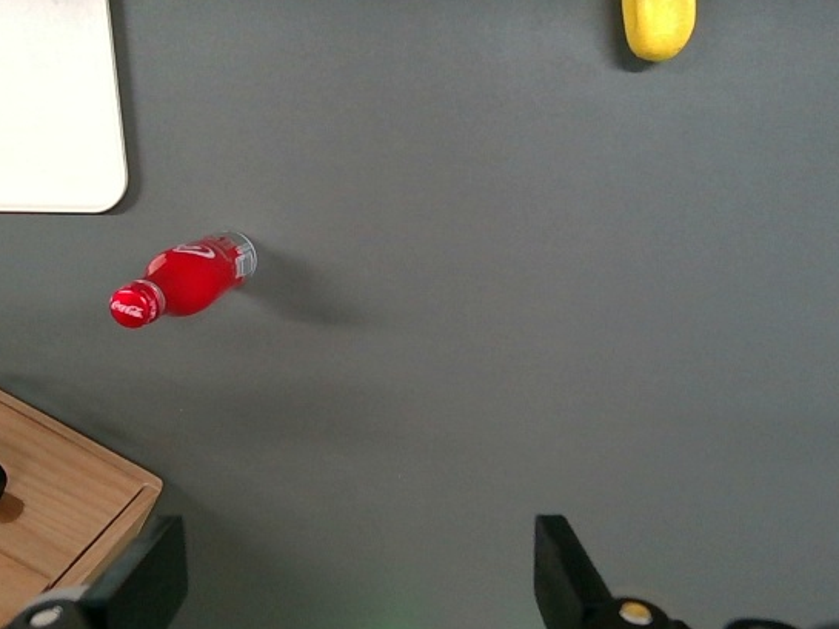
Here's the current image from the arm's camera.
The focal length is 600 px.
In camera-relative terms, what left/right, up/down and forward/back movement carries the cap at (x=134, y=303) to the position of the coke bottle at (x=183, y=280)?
Right 0.6 inches, up 0.7 inches, forward 1.8 inches.
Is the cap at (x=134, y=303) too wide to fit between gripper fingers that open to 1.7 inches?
No.
